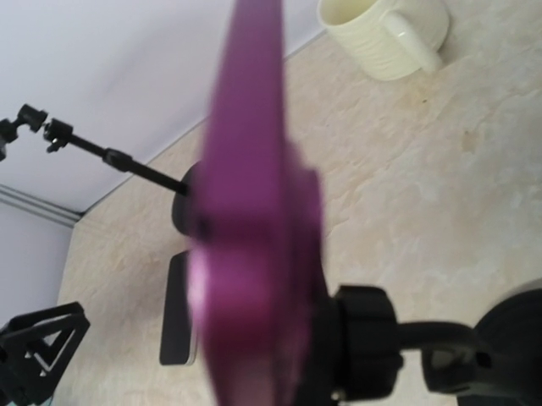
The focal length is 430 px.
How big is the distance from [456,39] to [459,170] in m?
0.134

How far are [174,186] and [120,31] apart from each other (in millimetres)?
229

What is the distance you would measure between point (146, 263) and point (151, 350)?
0.145m

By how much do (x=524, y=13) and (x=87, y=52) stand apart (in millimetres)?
554

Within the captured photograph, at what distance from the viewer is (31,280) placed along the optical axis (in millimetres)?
941

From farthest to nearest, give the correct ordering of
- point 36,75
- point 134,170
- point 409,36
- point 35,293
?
point 35,293, point 36,75, point 134,170, point 409,36

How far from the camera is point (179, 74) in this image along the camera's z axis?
0.627 m

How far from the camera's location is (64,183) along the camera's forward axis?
93.0cm

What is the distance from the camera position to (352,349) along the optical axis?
0.091 meters

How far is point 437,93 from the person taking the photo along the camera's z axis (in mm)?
357

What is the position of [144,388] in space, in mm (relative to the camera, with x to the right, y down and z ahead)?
(-161, 243, 529)

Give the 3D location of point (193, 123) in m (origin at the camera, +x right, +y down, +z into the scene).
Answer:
(-0.127, -0.137, 0.732)

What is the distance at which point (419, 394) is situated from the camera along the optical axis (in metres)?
0.276

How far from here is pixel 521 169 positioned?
279 mm

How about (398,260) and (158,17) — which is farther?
(158,17)

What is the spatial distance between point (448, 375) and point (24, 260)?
40.94 inches

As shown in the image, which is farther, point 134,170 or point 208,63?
point 208,63

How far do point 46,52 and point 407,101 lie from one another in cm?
51.8

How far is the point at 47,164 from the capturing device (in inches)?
33.63

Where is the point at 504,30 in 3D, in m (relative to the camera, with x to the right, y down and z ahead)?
(0.202, -0.148, 0.325)

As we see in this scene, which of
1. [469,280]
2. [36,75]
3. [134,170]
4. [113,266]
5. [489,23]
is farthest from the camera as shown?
[113,266]

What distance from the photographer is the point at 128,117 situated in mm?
719
